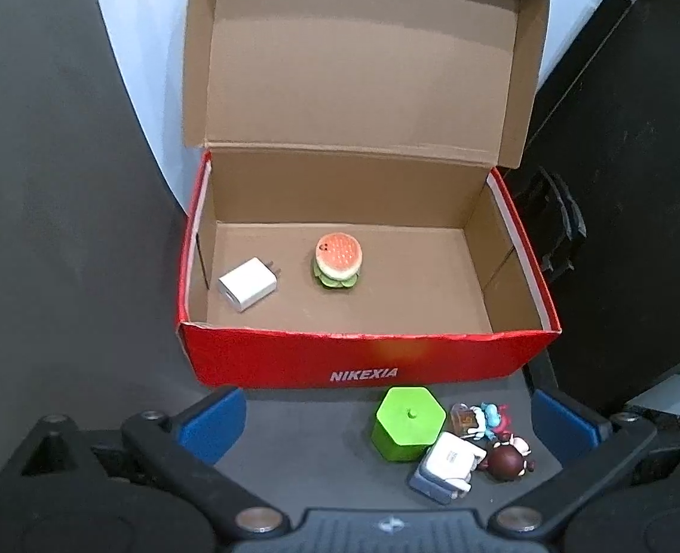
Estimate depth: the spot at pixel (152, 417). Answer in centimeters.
9.7 cm

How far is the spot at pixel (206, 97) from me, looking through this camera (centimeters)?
38.1 cm

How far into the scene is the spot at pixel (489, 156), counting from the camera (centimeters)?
43.9 cm

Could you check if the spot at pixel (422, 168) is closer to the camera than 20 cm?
no

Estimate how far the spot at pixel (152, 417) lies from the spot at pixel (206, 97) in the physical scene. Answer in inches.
14.0 in

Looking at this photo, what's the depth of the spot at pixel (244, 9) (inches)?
13.7 in

